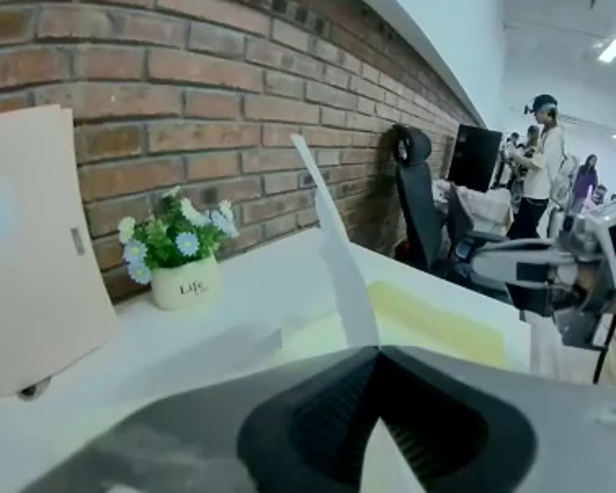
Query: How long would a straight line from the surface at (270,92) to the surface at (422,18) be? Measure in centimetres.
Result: Taking depth into account, the surface at (270,92) and the surface at (422,18) are 57.7 cm apart.
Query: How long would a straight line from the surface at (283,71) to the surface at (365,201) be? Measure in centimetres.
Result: Taking depth into account, the surface at (283,71) and the surface at (365,201) are 60.7 cm apart.
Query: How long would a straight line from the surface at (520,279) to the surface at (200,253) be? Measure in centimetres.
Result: Taking depth into account, the surface at (520,279) and the surface at (200,253) are 44.5 cm apart.
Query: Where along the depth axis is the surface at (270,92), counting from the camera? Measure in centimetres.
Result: The distance between the lens and the surface at (270,92) is 49.6 cm.
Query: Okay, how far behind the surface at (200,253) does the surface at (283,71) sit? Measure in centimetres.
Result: Taking the surface at (200,253) as the reference, the surface at (283,71) is farther away by 8.0 cm.
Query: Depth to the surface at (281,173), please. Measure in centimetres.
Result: The distance from the camera to the surface at (281,173) is 61.7 cm.
